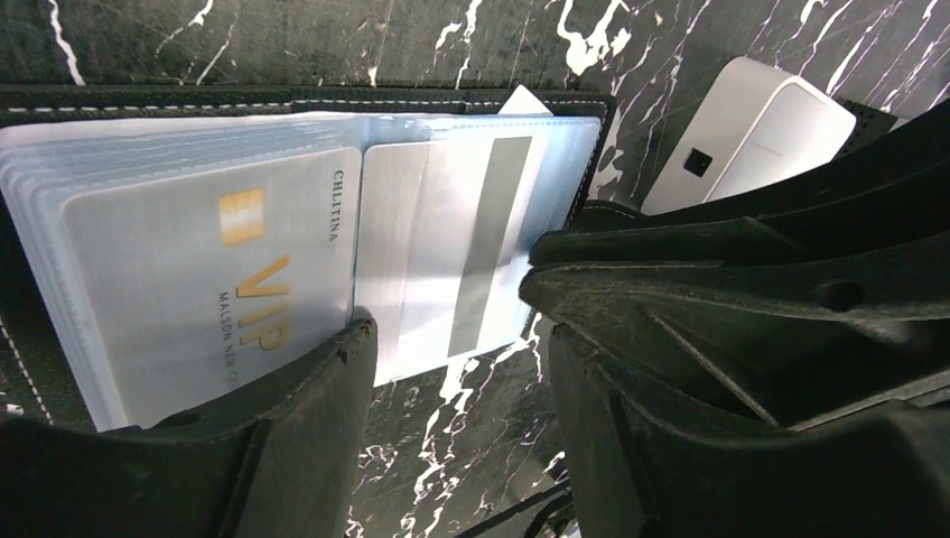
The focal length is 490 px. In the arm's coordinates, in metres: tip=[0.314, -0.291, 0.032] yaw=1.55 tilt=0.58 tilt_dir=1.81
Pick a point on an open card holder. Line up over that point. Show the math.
Open card holder: at (34, 370)
Spot straight below the gripper: (433, 299)
Gap right in the picture ≈ -0.098 m
Gap up in the picture ≈ 0.027 m (as if seen from straight overhead; perspective puts the point's pixel below the landing spot)
Picture right, in the arm's axes = (cos(yaw), sin(yaw)) = (cos(1.55), sin(1.55)) = (0.021, 1.000)
Picture up, in the arm's axes = (-sin(yaw), cos(yaw)) = (-1.000, 0.021)
Move = gap right × picture right + gap up × picture up = -0.098 × (0.021, 1.000) + 0.027 × (-1.000, 0.021) = (-0.029, -0.097) m
Goal = tip + move = (0.314, -0.291) + (-0.029, -0.097) = (0.285, -0.388) m
Length of the move = √((-0.029)² + (-0.097)²) = 0.101 m
Lined up before the move (within 0.02 m)? 0.101 ≥ 0.02, so no
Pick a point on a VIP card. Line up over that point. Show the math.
VIP card: at (213, 280)
Spot straight below the gripper: (433, 299)
Gap right in the picture ≈ -0.057 m
Gap up in the picture ≈ 0.040 m
Picture right, in the arm's axes = (cos(yaw), sin(yaw)) = (cos(1.55), sin(1.55)) = (0.021, 1.000)
Picture up, in the arm's axes = (-sin(yaw), cos(yaw)) = (-1.000, 0.021)
Move = gap right × picture right + gap up × picture up = -0.057 × (0.021, 1.000) + 0.040 × (-1.000, 0.021) = (-0.041, -0.056) m
Goal = tip + move = (0.314, -0.291) + (-0.041, -0.056) = (0.273, -0.347) m
Length of the move = √((-0.041)² + (-0.056)²) = 0.069 m
Lined up before the move (within 0.02 m)? 0.069 ≥ 0.02, so no
